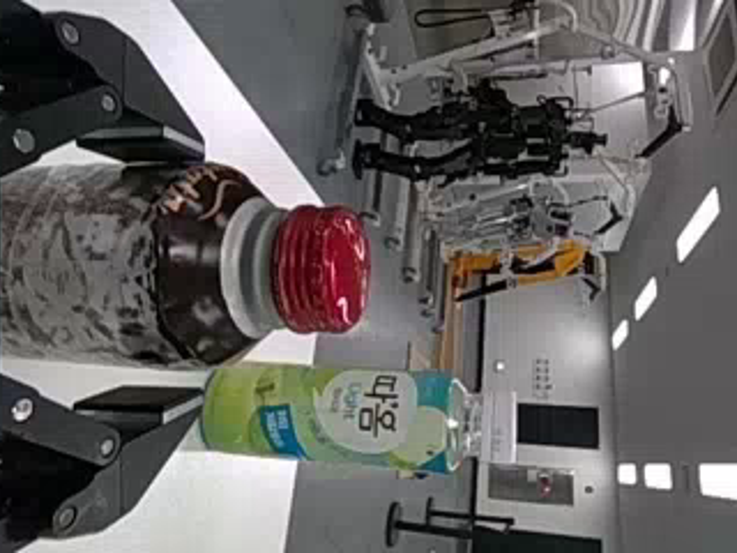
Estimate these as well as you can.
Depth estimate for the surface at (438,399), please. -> 0.26 m
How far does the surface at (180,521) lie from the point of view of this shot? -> 0.28 m
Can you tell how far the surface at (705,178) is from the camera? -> 4.67 m
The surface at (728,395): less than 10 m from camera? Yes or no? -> Yes
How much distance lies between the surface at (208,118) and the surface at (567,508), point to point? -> 8.72 m
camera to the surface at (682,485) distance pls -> 4.92 m
